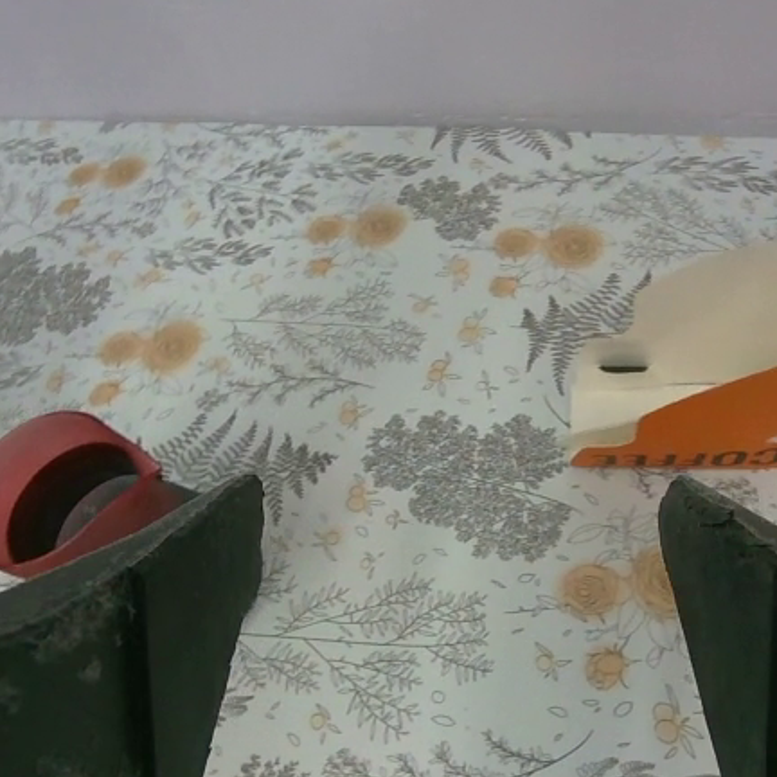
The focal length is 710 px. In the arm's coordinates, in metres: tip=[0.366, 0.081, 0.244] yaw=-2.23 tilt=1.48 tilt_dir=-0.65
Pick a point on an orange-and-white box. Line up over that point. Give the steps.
Orange-and-white box: pixel (745, 346)
Going straight down, the gripper lands at: (533, 709)
Offset right in the picture ~ 0.128 m
Offset up in the picture ~ 0.168 m
Picture right, in the arm's axes = (cos(yaw), sin(yaw)) = (cos(-2.23), sin(-2.23)) = (-0.612, -0.790)
Picture up, in the arm's axes = (-sin(yaw), cos(yaw)) = (0.790, -0.612)
Move = offset right * picture right + offset up * picture up = 0.128 * (-0.612, -0.790) + 0.168 * (0.790, -0.612) = (0.054, -0.204) m
Target = tip + move = (0.366, 0.081) + (0.054, -0.204) = (0.420, -0.123) m
Distance to move = sqrt(0.054**2 + (-0.204)**2) = 0.211 m
Lined up already (within 0.02 m)? 0.211 >= 0.02, so no
